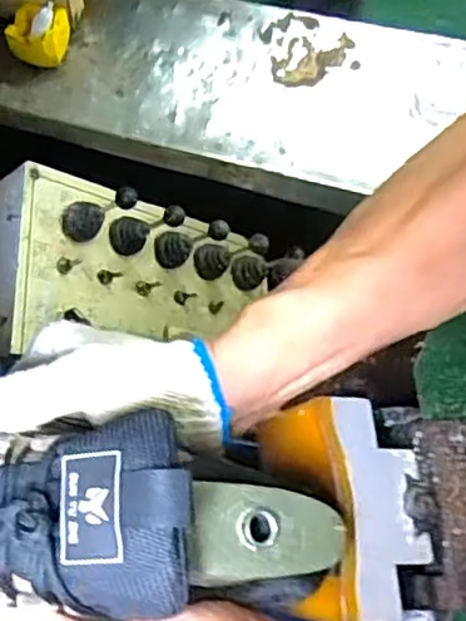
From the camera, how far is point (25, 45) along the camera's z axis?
0.812m

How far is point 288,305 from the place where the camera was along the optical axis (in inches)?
14.92

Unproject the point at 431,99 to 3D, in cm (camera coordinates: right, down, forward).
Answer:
(22.8, -24.7, 87.1)

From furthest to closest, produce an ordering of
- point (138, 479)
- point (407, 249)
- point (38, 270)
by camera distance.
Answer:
point (38, 270)
point (407, 249)
point (138, 479)

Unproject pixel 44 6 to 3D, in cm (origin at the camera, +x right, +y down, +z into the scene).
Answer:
(-21.4, -34.7, 78.3)

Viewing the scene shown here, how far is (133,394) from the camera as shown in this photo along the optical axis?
34.9cm

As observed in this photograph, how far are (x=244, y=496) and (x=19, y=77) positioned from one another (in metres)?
0.677

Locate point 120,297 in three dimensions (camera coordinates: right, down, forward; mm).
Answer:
(-114, -13, 732)

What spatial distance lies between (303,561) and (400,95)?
0.661m

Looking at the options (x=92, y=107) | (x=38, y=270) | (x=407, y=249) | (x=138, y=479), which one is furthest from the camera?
(x=92, y=107)

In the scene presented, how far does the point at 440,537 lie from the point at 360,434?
0.058m

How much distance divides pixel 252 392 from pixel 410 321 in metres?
0.092

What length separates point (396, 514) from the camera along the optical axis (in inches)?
15.09

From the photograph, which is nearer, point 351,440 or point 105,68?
point 351,440

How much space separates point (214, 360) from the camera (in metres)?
0.375

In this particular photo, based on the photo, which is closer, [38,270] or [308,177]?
[38,270]

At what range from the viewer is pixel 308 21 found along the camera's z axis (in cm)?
87.9

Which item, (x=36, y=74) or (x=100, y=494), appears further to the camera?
(x=36, y=74)

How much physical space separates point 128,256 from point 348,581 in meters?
0.467

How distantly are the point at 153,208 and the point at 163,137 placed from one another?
10.1cm

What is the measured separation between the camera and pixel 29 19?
80.5cm

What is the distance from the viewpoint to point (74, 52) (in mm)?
855

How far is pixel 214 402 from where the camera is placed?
1.210 feet
